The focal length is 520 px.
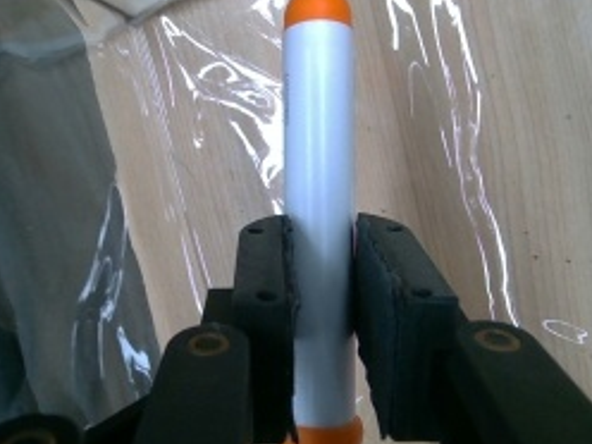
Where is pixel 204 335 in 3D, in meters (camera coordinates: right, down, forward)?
(-0.013, 0.016, 0.073)

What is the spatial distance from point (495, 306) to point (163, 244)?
0.12 metres

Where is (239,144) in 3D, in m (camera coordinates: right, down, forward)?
(-0.021, -0.028, 0.189)

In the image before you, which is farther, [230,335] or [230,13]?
[230,13]

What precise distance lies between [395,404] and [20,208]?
21.3 centimetres

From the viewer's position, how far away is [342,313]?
0.352 ft

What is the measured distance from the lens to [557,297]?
0.17m

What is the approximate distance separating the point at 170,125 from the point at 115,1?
0.05 metres

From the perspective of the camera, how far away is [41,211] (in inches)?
9.32

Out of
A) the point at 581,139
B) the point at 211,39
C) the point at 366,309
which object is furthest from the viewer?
the point at 211,39

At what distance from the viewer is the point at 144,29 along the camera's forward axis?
0.19 meters

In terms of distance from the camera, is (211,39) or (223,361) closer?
(223,361)

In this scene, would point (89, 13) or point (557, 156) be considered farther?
point (89, 13)

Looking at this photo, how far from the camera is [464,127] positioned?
0.17 metres

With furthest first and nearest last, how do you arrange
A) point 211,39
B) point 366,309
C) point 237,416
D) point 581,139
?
point 211,39 → point 581,139 → point 366,309 → point 237,416

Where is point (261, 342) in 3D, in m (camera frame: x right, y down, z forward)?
(-0.005, 0.018, 0.076)

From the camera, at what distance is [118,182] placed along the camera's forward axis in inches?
7.92

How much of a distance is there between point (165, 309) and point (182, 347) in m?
0.14

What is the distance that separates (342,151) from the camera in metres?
0.11

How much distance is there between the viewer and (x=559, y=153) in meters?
0.17

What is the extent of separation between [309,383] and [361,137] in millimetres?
98

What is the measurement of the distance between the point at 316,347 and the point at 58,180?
0.600ft

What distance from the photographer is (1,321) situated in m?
0.22
